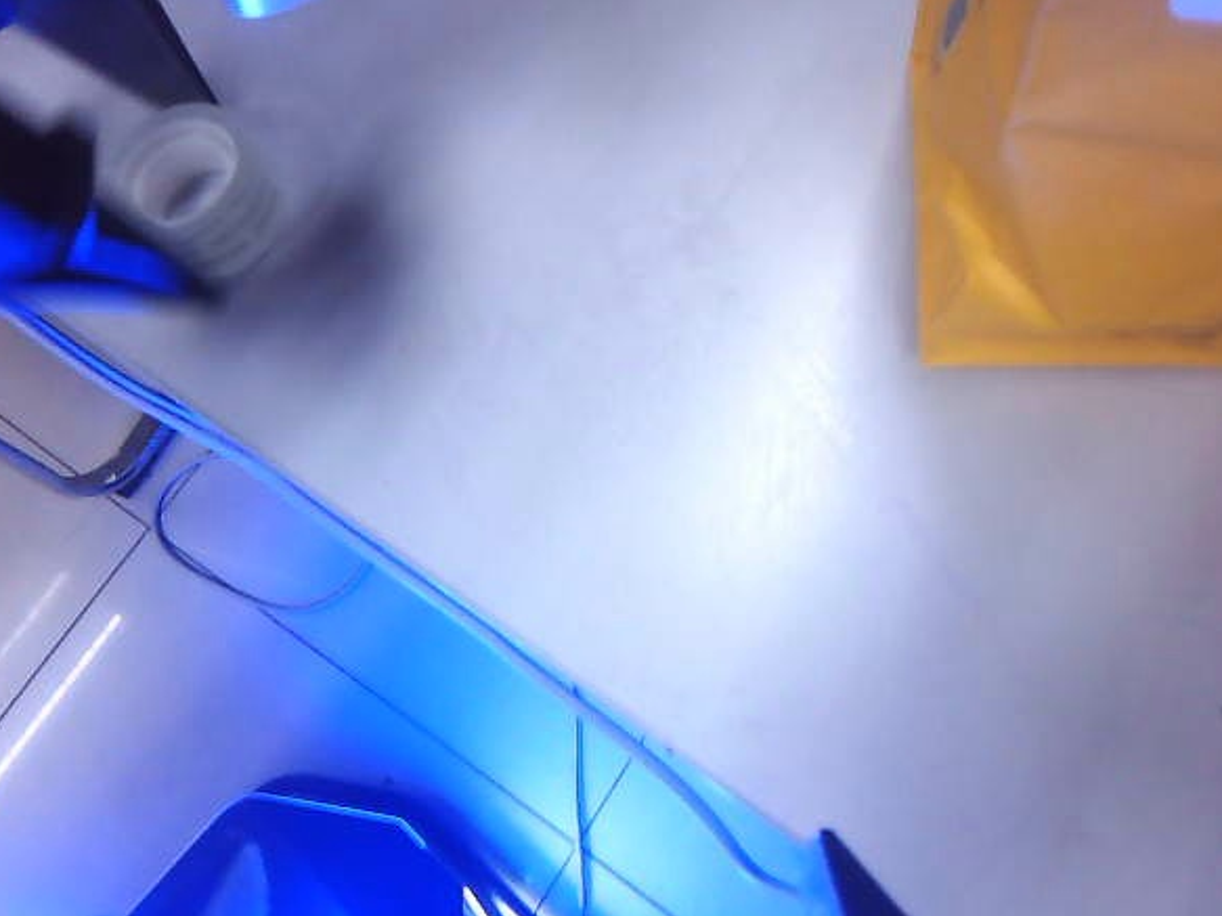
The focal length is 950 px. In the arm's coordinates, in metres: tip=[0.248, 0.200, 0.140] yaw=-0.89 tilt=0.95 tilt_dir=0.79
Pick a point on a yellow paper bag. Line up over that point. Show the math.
Yellow paper bag: pixel (1097, 189)
Where the gripper would land: (665, 863)
Gap right in the picture ≈ 0.077 m
Gap up in the picture ≈ 0.098 m
Picture right, in the arm's axes = (cos(yaw), sin(yaw)) = (cos(-0.89), sin(-0.89)) = (0.629, -0.777)
Picture up, in the arm's axes = (-sin(yaw), cos(yaw)) = (0.777, 0.629)
Move = gap right * picture right + gap up * picture up = 0.077 * (0.629, -0.777) + 0.098 * (0.777, 0.629) = (0.125, 0.002) m
Target = tip + move = (0.248, 0.200) + (0.125, 0.002) = (0.373, 0.202) m
Length of the move = sqrt(0.125^2 + 0.002^2) = 0.125 m
Lined up before the move (within 0.02 m)? 0.125 >= 0.02, so no
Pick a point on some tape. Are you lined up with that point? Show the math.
Tape: pixel (191, 189)
Where the gripper would land: (665, 863)
Gap right in the picture ≈ -0.135 m
Gap up in the picture ≈ 0.175 m
Picture right, in the arm's axes = (cos(yaw), sin(yaw)) = (cos(-0.89), sin(-0.89)) = (0.629, -0.777)
Picture up, in the arm's axes = (-sin(yaw), cos(yaw)) = (0.777, 0.629)
Move = gap right * picture right + gap up * picture up = -0.135 * (0.629, -0.777) + 0.175 * (0.777, 0.629) = (0.051, 0.215) m
Target = tip + move = (0.248, 0.200) + (0.051, 0.215) = (0.299, 0.415) m
Length of the move = sqrt(0.051^2 + 0.215^2) = 0.221 m
Lined up (within 0.02 m)? 0.221 >= 0.02, so no
